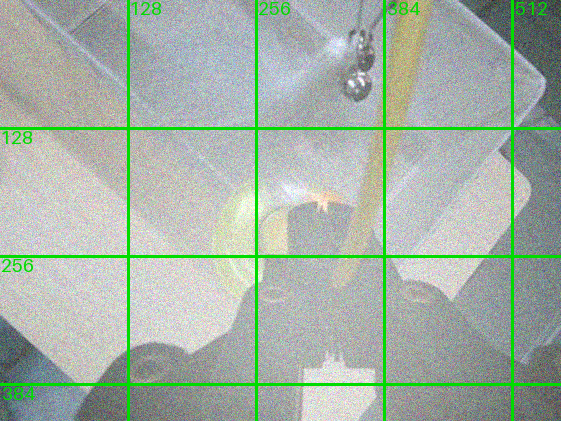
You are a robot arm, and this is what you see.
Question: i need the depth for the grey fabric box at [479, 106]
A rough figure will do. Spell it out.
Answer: forty-two centimetres

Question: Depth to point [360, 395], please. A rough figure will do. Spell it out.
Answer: forty-nine centimetres

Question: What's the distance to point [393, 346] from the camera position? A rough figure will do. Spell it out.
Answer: seven centimetres

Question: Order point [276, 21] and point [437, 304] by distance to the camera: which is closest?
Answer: point [437, 304]

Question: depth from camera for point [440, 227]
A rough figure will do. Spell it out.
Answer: fifty-two centimetres

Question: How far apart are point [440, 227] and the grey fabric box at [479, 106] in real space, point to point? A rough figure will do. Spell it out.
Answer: seventeen centimetres

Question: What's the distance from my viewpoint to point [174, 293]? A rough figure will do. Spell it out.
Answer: forty-eight centimetres

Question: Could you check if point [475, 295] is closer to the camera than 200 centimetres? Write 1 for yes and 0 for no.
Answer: 1

